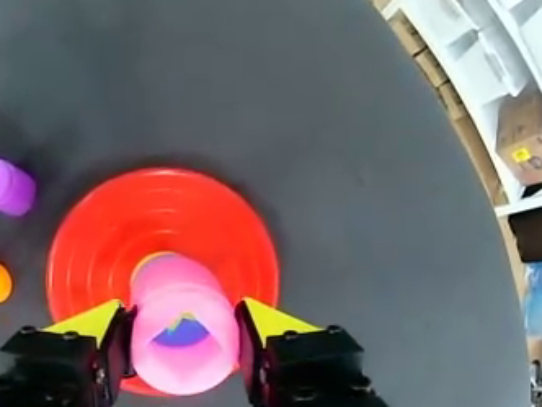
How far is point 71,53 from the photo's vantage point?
243 mm

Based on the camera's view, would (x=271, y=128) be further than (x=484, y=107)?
No

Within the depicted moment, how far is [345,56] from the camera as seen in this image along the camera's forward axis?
343 millimetres

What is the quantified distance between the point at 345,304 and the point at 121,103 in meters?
0.258

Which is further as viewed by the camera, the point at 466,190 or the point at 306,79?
the point at 466,190

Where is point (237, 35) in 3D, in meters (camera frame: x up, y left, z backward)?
(0.160, 0.026, -0.301)

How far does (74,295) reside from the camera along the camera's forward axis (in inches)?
7.86

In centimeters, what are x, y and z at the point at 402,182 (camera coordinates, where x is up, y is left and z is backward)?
(2.0, -13.7, -34.0)

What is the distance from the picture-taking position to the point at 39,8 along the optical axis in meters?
0.236

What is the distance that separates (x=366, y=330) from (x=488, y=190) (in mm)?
1510

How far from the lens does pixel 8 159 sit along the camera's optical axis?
8.39 inches

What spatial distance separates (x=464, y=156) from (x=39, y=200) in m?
0.459

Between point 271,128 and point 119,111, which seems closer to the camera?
point 119,111

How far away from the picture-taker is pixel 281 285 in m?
0.277

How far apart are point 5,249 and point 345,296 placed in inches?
11.21

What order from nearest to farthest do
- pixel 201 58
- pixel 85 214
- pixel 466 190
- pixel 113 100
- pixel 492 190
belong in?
pixel 85 214 → pixel 113 100 → pixel 201 58 → pixel 466 190 → pixel 492 190

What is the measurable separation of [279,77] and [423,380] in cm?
35.1

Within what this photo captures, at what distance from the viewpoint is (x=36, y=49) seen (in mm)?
231

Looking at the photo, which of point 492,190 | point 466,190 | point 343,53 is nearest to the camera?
point 343,53

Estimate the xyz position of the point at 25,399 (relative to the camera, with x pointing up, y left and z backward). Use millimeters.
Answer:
(-46, 51, -53)

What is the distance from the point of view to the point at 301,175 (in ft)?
0.980

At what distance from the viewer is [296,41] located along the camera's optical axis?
12.74 inches

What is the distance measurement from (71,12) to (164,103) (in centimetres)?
13.7
